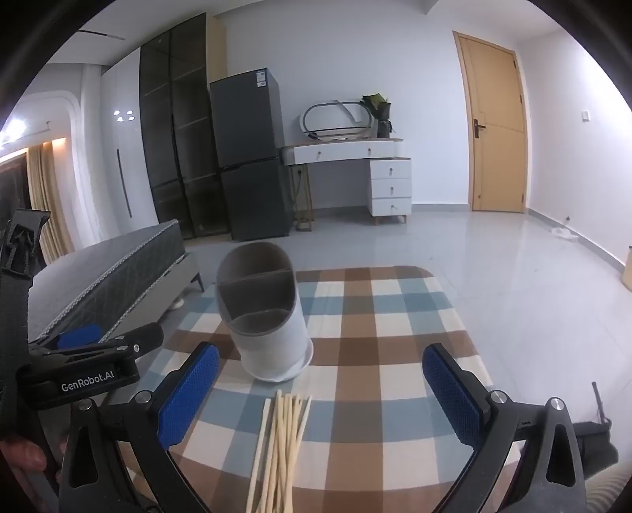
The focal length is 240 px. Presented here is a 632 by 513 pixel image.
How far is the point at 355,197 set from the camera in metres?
2.32

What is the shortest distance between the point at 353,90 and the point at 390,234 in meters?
1.43

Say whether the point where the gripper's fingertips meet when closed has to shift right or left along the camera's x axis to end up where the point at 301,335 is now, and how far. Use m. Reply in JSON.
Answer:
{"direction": "left", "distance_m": 0.030}

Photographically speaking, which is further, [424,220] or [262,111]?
[424,220]

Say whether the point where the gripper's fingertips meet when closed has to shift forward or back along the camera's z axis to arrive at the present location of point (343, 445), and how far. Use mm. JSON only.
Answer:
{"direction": "forward", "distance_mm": 107}

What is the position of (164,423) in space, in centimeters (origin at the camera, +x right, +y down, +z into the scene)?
(-5.2, 4.9, 5.6)

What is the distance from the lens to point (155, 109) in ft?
4.72

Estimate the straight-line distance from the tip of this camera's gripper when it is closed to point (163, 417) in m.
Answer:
0.09

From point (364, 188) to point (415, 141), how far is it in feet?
2.37

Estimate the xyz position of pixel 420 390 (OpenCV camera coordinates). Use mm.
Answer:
(135, 161, 291)

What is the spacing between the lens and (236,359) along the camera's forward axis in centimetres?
38.0

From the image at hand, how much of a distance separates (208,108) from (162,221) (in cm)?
116.2

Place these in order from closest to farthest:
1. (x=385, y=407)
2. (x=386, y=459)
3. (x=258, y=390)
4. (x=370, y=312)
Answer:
1. (x=386, y=459)
2. (x=385, y=407)
3. (x=258, y=390)
4. (x=370, y=312)

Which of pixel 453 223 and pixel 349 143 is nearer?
pixel 349 143

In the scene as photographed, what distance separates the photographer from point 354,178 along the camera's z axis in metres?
2.23

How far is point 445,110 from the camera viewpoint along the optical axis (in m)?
1.80

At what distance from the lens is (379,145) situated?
64.45 inches

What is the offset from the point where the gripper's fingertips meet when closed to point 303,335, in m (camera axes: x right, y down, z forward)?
(-0.027, 0.052, 0.210)

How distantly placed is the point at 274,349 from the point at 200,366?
0.21 metres

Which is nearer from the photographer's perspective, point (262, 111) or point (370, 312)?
point (370, 312)

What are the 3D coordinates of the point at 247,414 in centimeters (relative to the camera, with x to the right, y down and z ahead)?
(-10.3, 19.3, 28.3)

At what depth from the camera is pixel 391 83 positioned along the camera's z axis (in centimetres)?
171.5

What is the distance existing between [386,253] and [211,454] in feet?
4.71

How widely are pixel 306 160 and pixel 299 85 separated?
914 mm

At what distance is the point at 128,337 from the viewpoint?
11.7 centimetres

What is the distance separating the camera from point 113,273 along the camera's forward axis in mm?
647

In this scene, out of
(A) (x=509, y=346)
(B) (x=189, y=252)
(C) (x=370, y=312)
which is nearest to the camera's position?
(C) (x=370, y=312)
